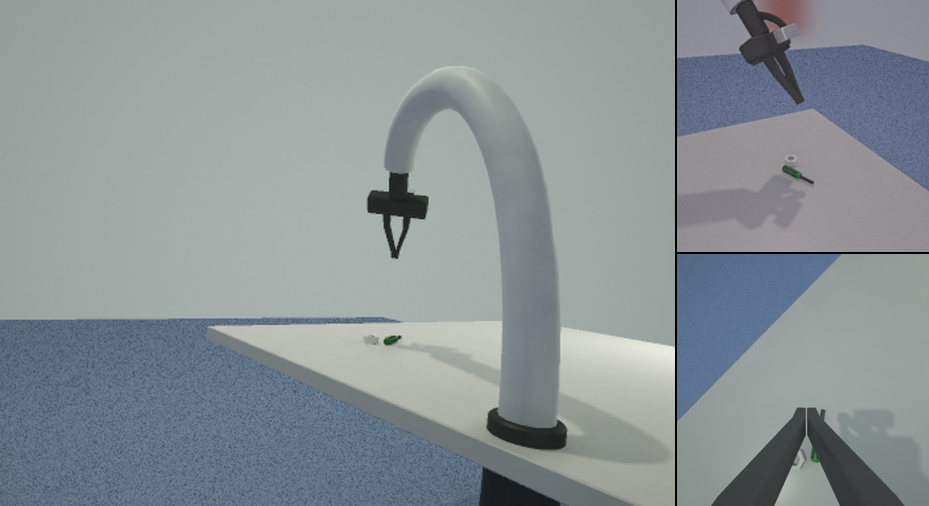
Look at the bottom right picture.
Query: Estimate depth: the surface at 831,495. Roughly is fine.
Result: Roughly 27 cm.
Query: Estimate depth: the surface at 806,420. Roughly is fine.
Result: Roughly 33 cm.
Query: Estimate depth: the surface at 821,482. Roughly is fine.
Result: Roughly 28 cm.
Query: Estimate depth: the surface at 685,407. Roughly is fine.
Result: Roughly 110 cm.
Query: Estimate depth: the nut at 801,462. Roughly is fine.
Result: Roughly 28 cm.
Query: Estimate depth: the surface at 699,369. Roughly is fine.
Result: Roughly 122 cm.
